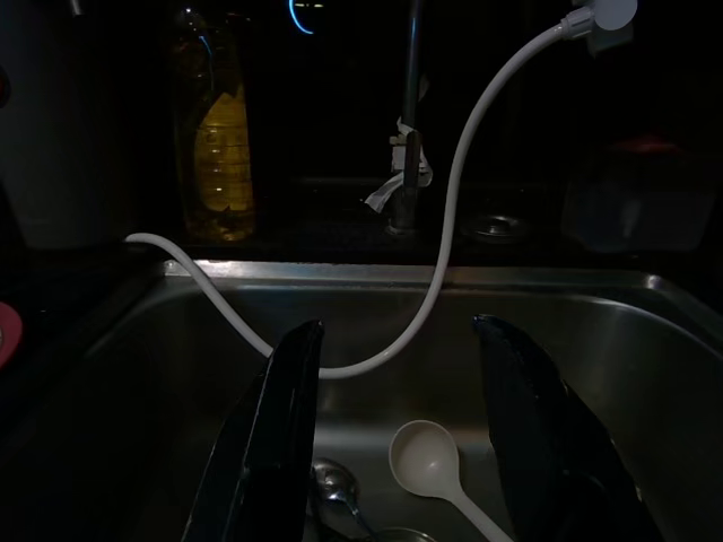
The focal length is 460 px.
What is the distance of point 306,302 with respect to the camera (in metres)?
0.47

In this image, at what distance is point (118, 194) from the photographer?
0.45 m

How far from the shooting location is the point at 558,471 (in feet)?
0.22

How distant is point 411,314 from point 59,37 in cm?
39.9

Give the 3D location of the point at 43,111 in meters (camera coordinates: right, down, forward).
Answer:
(-0.272, -0.132, 0.388)

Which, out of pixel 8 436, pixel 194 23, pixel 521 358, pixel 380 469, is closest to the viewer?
pixel 521 358

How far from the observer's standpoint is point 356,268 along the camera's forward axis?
18.36 inches

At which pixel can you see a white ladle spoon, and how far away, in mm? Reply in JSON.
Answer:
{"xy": [425, 456], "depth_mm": 463}

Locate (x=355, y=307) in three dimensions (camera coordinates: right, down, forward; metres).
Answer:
(-0.005, 0.045, 0.468)

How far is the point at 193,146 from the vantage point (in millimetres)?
466

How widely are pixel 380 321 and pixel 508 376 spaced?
38.7 centimetres

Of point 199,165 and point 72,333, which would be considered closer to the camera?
point 72,333

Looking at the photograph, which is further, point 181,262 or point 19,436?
point 181,262

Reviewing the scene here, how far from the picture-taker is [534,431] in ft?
0.24

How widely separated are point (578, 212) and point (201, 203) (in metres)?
0.40

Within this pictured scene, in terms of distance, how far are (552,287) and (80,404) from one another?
42.5cm

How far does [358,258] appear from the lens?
0.47 meters

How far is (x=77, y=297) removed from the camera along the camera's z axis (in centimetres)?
36.9
